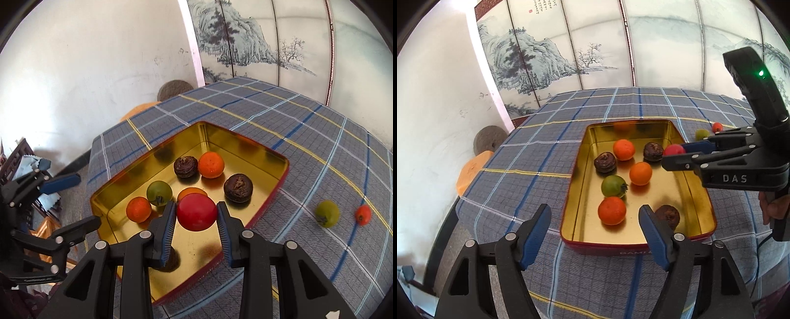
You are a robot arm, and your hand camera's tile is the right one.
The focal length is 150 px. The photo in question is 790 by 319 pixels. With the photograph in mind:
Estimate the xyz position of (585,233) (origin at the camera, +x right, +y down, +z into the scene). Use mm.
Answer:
(-12, 91, 193)

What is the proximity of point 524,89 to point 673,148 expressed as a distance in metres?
1.565

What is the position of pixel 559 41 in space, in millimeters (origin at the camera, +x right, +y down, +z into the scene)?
(-284, -1015, 891)

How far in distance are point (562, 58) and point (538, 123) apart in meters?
0.911

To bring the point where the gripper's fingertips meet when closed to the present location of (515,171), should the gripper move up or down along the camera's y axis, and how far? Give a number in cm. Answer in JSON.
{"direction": "up", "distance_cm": 2.3}

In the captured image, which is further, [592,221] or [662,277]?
[592,221]

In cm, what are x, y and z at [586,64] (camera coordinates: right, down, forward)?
(-5.8, -79.3, 98.1)

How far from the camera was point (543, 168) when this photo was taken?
1.012 ft

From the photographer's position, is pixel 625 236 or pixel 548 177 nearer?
pixel 625 236

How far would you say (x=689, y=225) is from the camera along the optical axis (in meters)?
0.166

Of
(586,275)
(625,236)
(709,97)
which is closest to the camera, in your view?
(586,275)

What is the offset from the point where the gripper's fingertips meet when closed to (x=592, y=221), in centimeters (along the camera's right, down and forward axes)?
(-0.2, 4.3, 7.4)

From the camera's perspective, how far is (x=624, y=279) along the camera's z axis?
0.139 metres

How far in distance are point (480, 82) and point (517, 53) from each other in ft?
1.912

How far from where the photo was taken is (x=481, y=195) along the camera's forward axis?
11.11 inches

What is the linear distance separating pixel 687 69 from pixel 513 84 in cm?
155.3

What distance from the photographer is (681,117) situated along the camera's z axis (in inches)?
14.35

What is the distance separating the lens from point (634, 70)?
815mm

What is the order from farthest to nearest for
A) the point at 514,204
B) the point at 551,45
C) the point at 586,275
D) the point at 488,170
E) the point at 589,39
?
the point at 551,45
the point at 589,39
the point at 488,170
the point at 514,204
the point at 586,275

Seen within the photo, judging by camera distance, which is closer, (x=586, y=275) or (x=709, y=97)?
(x=586, y=275)

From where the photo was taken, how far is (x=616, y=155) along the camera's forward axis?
0.875ft

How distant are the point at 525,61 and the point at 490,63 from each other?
0.486 meters

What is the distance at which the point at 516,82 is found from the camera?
3.985ft

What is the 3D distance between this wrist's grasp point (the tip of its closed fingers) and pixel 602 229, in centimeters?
8.1

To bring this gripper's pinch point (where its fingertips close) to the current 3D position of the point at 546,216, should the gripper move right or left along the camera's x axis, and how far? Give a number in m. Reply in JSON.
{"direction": "left", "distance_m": 0.035}

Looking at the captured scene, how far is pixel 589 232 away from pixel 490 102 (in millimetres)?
1854

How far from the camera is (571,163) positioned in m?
0.303
